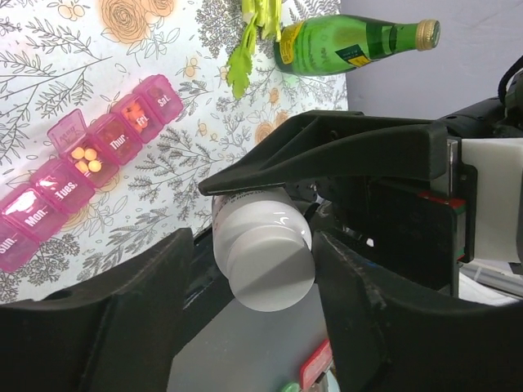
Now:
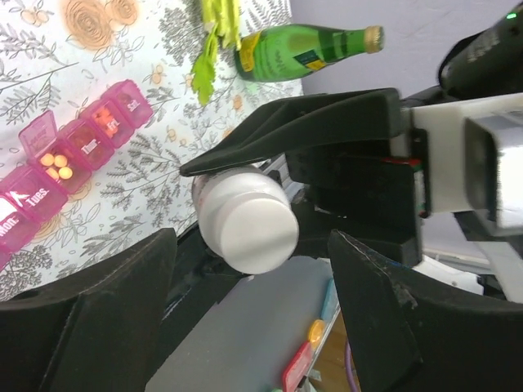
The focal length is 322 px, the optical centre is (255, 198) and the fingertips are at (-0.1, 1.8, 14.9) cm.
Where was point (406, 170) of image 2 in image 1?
[446, 211]
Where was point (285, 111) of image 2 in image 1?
[314, 129]
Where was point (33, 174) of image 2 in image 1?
[63, 167]
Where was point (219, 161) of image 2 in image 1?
[239, 182]
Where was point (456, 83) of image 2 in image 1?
[519, 103]
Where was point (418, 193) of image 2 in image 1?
[459, 237]
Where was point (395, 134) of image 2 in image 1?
[436, 175]
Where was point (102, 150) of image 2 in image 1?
[131, 145]
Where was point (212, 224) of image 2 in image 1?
[225, 255]
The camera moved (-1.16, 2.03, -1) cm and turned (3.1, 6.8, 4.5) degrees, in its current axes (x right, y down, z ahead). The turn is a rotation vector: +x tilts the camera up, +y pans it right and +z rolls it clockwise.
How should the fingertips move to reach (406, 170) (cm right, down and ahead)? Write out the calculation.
Match in image 1: (446, 211)
Lens distortion: small
Corrected for the turn = (446, 211) rotated by (-3.1, -6.8, -4.5) degrees = (399, 214)
Disparity in y = 214 - 170 = 44 px
Pixels from centre = 214 - 198 = 16 px
Depth = (focal length * move down - pixels from centre * move ahead) / disparity = (322 * 2.03 - 16 * (-1)) / 44 = (653.66 - (-16)) / 44 = 669.66 / 44 = 15.2 cm
Right of the camera = (x - centre x) * depth / focal length = (406 - 255) * 15.2 / 322 = 7.1 cm
Down from the camera = (y - centre y) * depth / focal length = (170 - 198) * 15.2 / 322 = -1.3 cm
Offset = (right, down, depth) - fingertips = (7.1, -1.3, 15.2) - (-0.1, 1.8, 14.9) = (7.2, -3.1, 0.3) cm
Between the fingers? no
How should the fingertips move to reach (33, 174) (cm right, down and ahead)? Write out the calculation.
Match in image 1: (63, 167)
Lens distortion: small
Corrected for the turn = (63, 167) rotated by (-3.1, -6.8, -4.5) degrees = (6, 201)
Disparity in x = 6 - 33 = -27 px
Pixels from centre = 6 - 255 = -249 px
Depth = (focal length * move right - pixels from centre * move ahead) / disparity = (322 * (-1.16) - (-249) * (-1)) / (-27) = (-373.52 - 249) / (-27) = -622.52 / (-27) = 23.1 cm
Right of the camera ~ -16.1 cm
Down from the camera ~ -1.8 cm
Offset = (right, down, depth) - fingertips = (-16.1, -1.8, 23.1) - (-0.1, 1.8, 14.9) = (-16.0, -3.6, 8.2) cm
Between the fingers? no
